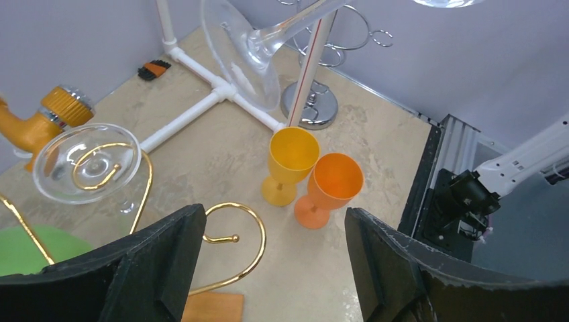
The scene depth at the orange tap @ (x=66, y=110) is 10 inches.
To center on the orange tap, the arm must translate left.
The remaining forward travel before the fingers are even with the yellow cup @ (x=293, y=145) is 11 inches.
Measured against the claw, the yellow cup @ (x=293, y=145) lies right.
